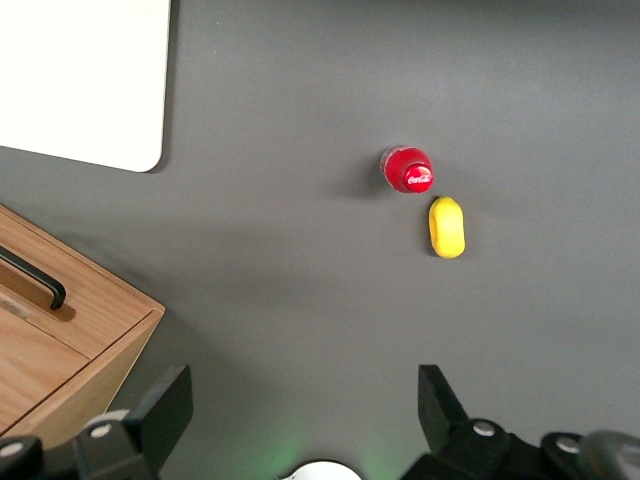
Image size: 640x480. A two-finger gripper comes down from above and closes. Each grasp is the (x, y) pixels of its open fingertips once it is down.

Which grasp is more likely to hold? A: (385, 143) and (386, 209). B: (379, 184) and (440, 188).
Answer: B

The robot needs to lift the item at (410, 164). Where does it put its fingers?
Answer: [[397, 205], [423, 141]]

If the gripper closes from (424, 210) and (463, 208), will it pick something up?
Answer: Yes

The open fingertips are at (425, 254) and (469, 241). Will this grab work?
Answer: Yes

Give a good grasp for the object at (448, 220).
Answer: [[422, 228], [465, 223]]

